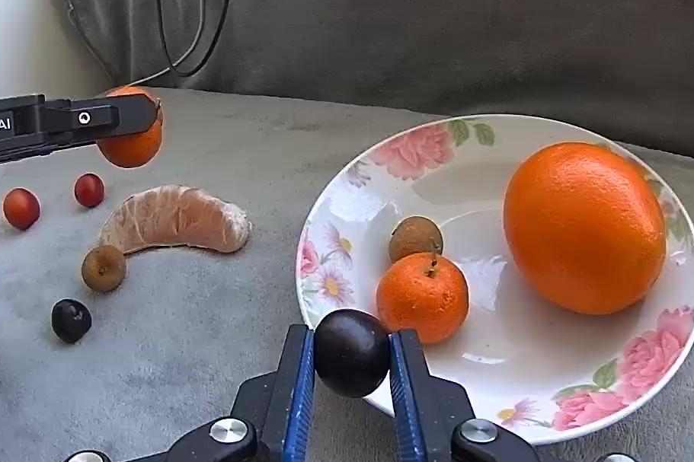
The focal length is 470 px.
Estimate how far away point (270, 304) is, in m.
0.227
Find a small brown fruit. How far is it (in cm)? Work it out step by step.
Location: (417, 234)
Opposite edges: (390, 241), (440, 232)
Apparent size = sqrt((440 - 390)^2 + (241 - 232)^2) = 51 px
Real size: about 2.3 cm
Depth = focal length * real size / apparent size = 470 * 2.3 / 51 = 21.2 cm
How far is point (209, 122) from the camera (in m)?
0.362
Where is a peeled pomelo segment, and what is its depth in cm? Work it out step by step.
Location: (167, 214)
Opposite edges: (173, 184), (174, 245)
Apparent size = sqrt((174 - 173)^2 + (245 - 184)^2) = 61 px
Real size: about 3.7 cm
Depth = focal length * real size / apparent size = 470 * 3.7 / 61 = 28.5 cm
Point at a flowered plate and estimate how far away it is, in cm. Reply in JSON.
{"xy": [548, 372], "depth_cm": 16.3}
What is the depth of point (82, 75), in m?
0.468
